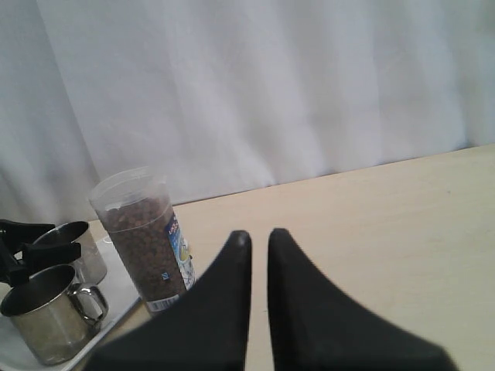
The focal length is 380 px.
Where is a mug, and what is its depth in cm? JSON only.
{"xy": [50, 317], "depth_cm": 42.4}
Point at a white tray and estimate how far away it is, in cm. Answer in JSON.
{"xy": [117, 287], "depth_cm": 54.0}
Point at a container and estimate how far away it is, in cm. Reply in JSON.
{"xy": [131, 204], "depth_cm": 40.0}
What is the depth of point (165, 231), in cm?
42.9
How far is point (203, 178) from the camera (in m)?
0.739
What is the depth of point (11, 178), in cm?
77.6
